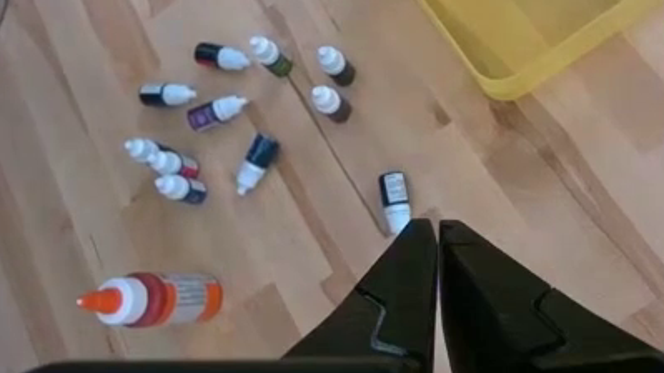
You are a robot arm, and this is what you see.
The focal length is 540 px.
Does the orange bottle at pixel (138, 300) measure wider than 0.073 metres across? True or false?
false
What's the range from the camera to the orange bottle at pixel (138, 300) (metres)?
Roughly 0.324 metres.
